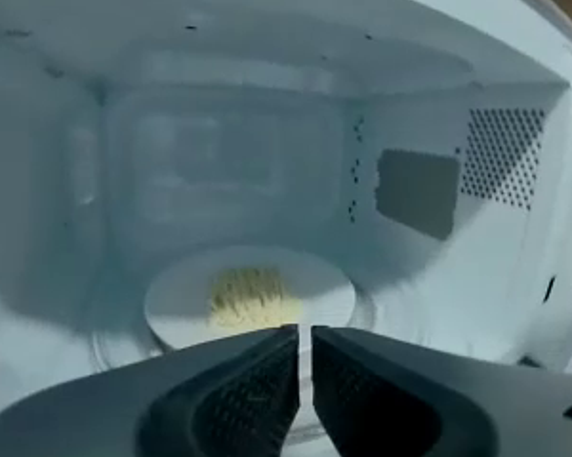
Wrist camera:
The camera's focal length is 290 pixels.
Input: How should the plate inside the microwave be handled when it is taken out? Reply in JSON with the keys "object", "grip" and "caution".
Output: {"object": "plate", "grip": "hold it by the rim", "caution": "keep it level so that what is on it does not slide off"}
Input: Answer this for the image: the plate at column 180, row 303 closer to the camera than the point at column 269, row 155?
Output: Yes
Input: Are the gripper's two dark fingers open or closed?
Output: Nearly closed, with a narrow gap
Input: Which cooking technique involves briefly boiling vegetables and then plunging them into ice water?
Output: Blanching
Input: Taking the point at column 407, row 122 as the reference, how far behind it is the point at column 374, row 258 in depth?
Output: 0.062 metres
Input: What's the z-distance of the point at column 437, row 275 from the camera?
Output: 0.227 metres
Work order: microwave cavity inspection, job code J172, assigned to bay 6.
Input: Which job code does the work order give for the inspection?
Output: J172
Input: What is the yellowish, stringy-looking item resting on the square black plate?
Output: The plate is round and white
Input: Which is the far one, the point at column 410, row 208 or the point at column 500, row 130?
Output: The point at column 410, row 208
